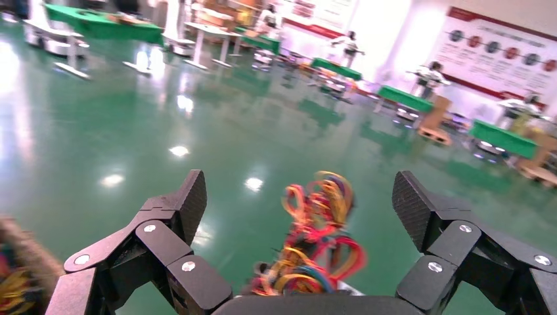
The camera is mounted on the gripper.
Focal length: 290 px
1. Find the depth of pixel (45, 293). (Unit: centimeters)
around 33.9 cm
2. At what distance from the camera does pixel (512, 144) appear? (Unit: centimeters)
around 493.2 cm
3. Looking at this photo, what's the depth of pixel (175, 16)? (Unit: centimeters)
around 462.2 cm
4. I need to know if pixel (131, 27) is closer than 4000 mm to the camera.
yes
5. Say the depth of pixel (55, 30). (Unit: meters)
around 2.903 m
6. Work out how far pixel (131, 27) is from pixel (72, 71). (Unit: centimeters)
around 77.2 cm
